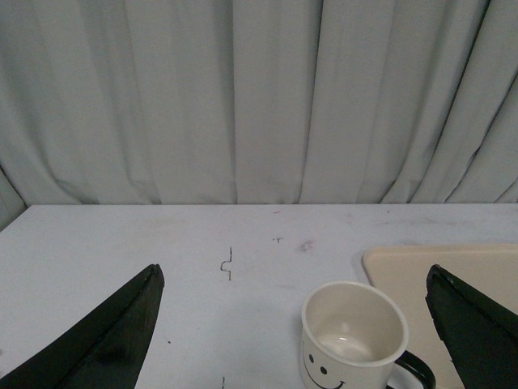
tool tip to the handle at 407,361, distance please
I need it in metres. Number only. 0.241
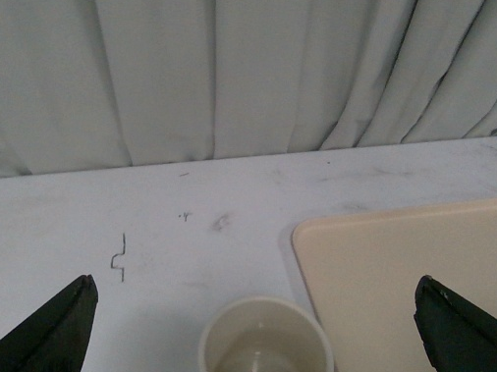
tool tip to the mug at 265,359, distance please
I need it in metres. Number only. 0.291
